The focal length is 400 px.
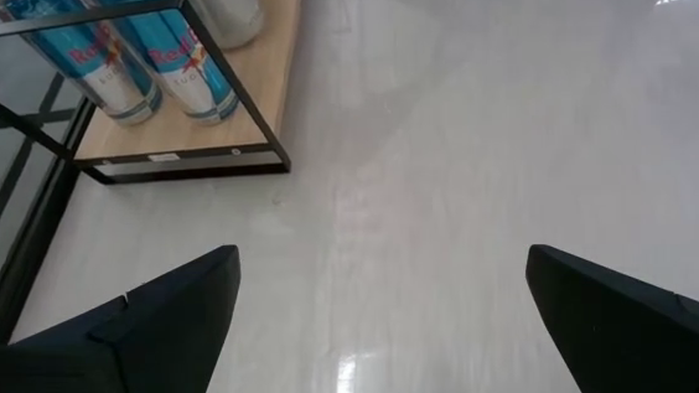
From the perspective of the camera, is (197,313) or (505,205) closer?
(197,313)

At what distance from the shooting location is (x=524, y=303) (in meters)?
0.28

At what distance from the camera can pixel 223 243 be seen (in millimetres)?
351

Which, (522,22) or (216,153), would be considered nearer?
(216,153)

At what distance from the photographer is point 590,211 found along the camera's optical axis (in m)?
0.30

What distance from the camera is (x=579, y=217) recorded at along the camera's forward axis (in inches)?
11.96

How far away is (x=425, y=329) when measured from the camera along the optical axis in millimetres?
287

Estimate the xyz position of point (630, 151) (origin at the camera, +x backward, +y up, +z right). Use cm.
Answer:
(-32.0, 3.6, 22.6)

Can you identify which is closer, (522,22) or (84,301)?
(84,301)

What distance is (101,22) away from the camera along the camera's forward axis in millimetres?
303

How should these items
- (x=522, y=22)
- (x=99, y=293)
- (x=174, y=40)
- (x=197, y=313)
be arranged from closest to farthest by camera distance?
(x=197, y=313) → (x=174, y=40) → (x=99, y=293) → (x=522, y=22)

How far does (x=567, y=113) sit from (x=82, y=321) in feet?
1.24

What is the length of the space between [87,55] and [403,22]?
304mm

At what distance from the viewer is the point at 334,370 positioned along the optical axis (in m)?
0.28

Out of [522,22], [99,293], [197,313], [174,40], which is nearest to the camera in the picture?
[197,313]

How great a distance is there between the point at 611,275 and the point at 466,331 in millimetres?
212

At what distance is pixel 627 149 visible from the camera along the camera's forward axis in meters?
0.32

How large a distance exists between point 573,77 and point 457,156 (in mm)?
134

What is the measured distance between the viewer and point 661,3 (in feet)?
1.25

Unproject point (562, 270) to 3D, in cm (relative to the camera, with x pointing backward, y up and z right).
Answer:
(-9.2, -1.7, 4.9)

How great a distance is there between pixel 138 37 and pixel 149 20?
0.061ft

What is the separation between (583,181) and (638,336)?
0.28m

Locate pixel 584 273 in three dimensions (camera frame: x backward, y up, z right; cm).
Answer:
(-8.6, -1.7, 5.1)
